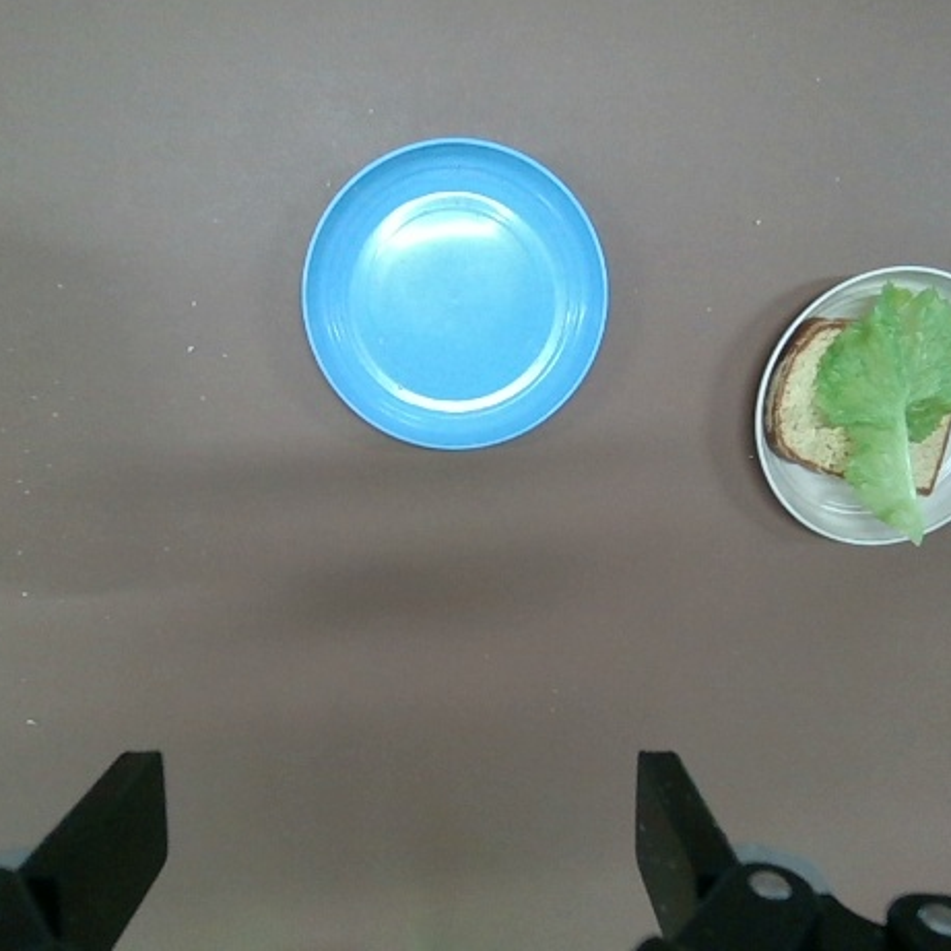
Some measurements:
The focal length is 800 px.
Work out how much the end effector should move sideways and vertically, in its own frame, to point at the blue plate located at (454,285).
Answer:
right by 1.0 cm, up by 14.9 cm
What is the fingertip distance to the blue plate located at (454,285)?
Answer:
41.3 cm
